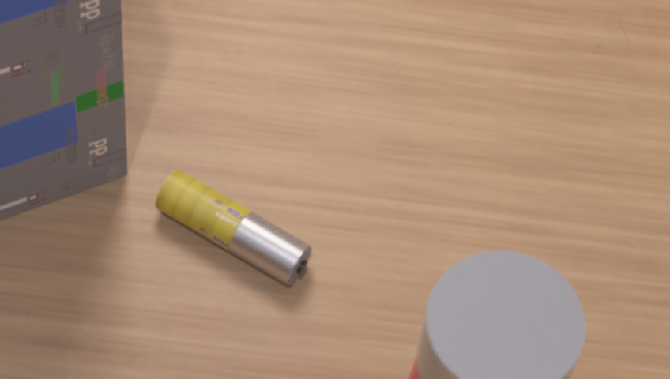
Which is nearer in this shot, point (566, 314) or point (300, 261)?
point (566, 314)

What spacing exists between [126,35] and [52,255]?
3.38 inches

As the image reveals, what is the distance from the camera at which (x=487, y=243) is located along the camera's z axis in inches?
25.67

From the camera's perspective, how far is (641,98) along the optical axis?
683 millimetres

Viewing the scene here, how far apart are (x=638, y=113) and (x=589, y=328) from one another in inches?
3.27

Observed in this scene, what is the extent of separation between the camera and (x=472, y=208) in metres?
0.658

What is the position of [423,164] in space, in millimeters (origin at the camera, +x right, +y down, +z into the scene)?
(29, -8, 665)

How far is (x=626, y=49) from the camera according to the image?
69.3 centimetres

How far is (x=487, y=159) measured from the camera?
66.7 cm

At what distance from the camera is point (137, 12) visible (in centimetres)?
68.6

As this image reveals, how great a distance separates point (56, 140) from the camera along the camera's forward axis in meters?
0.617

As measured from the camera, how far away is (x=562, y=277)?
0.386m

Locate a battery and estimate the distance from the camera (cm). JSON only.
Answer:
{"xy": [233, 227], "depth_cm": 63.3}

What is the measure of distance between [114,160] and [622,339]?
0.555ft

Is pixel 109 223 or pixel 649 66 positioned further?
pixel 649 66

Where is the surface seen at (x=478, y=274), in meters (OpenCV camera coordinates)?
(0.027, 0.016, 0.385)

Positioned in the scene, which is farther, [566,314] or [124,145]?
[124,145]

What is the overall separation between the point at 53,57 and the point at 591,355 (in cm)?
19.2
